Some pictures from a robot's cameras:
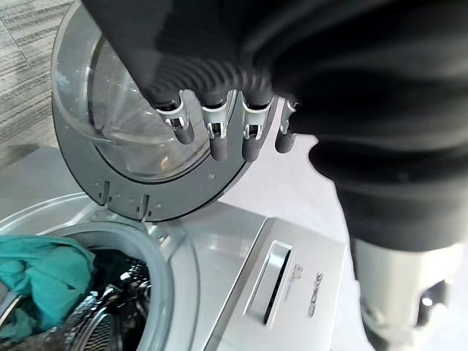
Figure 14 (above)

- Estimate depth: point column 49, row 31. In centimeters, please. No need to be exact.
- 54cm
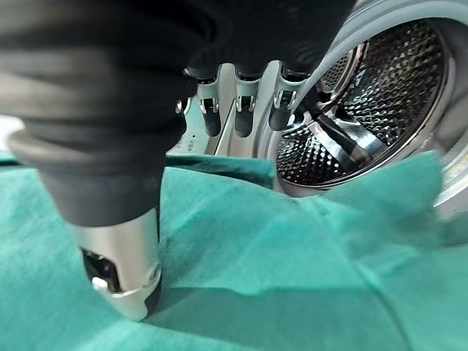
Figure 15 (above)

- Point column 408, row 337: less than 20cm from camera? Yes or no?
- yes
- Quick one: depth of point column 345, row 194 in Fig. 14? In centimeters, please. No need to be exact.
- 6cm
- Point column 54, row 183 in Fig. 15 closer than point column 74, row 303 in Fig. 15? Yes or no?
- yes
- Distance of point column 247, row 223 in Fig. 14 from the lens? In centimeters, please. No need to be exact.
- 37cm
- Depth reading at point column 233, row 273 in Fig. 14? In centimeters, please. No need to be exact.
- 32cm
